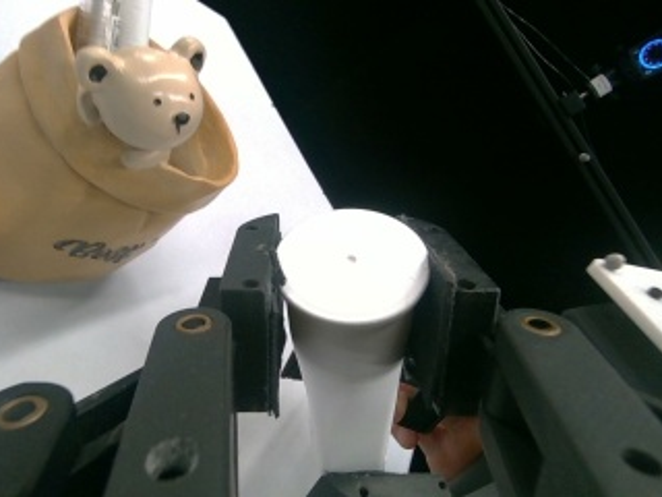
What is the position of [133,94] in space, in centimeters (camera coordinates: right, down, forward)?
(-4.8, -3.7, 10.4)

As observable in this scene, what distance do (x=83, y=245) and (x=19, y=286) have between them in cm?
3.7

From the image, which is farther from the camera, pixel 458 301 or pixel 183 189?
pixel 183 189

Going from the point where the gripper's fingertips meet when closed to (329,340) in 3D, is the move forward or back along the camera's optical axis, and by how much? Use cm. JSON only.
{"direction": "back", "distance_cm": 2.1}

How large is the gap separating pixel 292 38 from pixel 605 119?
72.6 cm

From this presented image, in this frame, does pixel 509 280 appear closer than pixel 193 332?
No

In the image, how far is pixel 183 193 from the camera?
0.146m

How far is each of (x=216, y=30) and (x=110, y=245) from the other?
0.419m

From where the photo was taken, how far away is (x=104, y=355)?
0.171 meters

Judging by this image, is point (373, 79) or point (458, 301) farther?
point (373, 79)

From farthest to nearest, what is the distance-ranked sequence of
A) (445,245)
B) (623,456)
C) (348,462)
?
(348,462) > (445,245) > (623,456)

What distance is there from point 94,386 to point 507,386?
0.150 meters

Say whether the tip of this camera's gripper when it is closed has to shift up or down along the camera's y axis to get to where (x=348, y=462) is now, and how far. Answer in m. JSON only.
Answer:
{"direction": "down", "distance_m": 0.067}

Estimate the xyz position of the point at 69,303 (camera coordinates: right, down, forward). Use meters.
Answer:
(-0.104, 0.022, 0.169)

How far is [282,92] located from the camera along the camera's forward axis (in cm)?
115.0

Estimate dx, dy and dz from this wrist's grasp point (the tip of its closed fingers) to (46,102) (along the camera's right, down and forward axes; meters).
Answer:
(-0.078, -0.048, 0.003)

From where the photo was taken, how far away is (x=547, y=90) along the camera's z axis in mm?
975

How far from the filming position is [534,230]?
3.415 feet

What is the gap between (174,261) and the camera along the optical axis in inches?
9.32

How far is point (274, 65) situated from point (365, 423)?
1.150m

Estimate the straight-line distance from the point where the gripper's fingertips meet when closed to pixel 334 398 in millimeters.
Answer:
31

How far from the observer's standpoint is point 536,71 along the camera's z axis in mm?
973

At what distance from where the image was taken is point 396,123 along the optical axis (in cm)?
108.2

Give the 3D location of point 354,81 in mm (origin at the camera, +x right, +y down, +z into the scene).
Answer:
(55, -402, 1091)

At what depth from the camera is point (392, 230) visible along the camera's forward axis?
0.107 metres

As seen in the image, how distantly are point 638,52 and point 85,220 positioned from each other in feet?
3.691

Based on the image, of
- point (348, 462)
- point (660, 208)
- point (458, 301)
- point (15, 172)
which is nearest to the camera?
point (458, 301)
